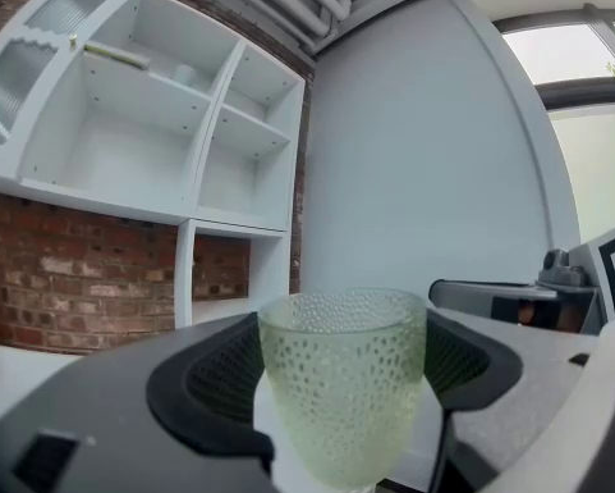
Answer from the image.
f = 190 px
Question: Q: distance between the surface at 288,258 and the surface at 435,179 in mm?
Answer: 580 mm

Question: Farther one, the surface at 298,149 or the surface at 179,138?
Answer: the surface at 298,149

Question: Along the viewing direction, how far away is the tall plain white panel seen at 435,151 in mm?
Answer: 558 mm

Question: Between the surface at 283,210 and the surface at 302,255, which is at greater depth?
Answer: the surface at 302,255

